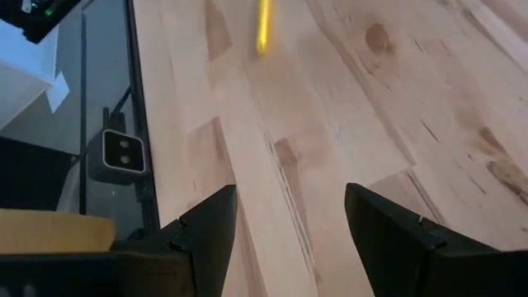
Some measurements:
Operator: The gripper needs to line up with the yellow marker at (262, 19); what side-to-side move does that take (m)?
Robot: left: 0.017 m
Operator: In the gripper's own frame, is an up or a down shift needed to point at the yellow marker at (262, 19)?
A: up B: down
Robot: A: up
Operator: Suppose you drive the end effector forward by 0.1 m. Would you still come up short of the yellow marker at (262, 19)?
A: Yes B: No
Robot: A: Yes
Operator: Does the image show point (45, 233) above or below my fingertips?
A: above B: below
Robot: B: below
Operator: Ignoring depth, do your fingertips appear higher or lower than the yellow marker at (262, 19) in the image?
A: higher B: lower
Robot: B: lower
